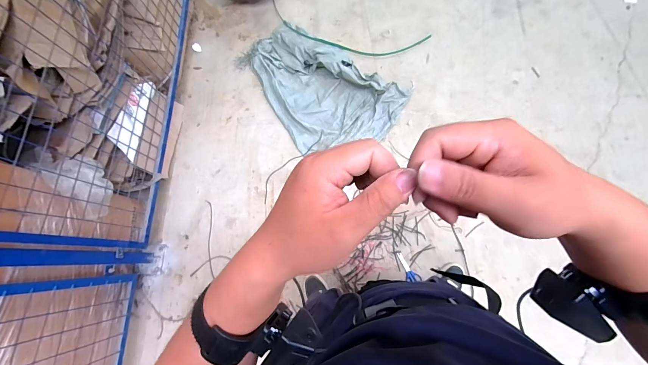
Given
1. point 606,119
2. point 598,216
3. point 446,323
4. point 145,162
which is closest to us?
point 598,216

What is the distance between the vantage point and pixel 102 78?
1104mm

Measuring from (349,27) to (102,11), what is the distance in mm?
1184

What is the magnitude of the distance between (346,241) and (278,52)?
1.672 metres

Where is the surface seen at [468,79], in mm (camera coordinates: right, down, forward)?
(792, -565, 1578)

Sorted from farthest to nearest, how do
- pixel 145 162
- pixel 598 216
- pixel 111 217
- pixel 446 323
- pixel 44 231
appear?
1. pixel 145 162
2. pixel 111 217
3. pixel 44 231
4. pixel 446 323
5. pixel 598 216

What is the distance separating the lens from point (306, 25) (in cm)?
168.3

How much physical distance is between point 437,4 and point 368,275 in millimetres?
1560

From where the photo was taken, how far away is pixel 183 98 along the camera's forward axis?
63.45 inches

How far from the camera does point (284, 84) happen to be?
5.187 feet

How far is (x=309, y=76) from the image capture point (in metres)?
1.595

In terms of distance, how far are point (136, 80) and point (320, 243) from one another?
4.762ft

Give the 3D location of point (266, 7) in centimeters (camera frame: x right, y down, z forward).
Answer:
(-35.3, -107.4, 176.3)

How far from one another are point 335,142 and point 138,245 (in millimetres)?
1030

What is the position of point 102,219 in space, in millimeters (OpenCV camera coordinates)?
(-868, 143, 1124)

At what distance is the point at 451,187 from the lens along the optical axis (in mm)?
169

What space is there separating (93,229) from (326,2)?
170.8 cm

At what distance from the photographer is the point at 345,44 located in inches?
64.87

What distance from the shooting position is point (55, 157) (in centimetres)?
103.2

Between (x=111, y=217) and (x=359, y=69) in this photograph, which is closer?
(x=111, y=217)

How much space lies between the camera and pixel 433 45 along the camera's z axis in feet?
5.241

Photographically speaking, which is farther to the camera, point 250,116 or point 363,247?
point 250,116

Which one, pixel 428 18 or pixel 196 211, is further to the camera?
pixel 428 18
